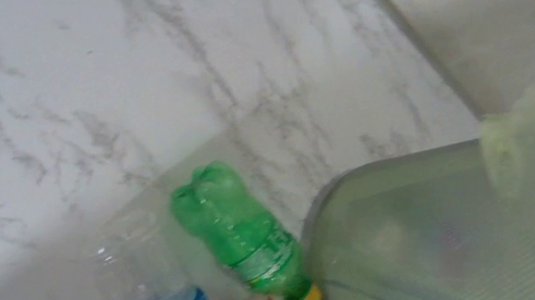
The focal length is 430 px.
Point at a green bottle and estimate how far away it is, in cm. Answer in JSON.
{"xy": [215, 208], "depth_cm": 32.9}
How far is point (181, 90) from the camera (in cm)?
37.6
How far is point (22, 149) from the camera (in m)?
0.305
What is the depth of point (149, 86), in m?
0.361
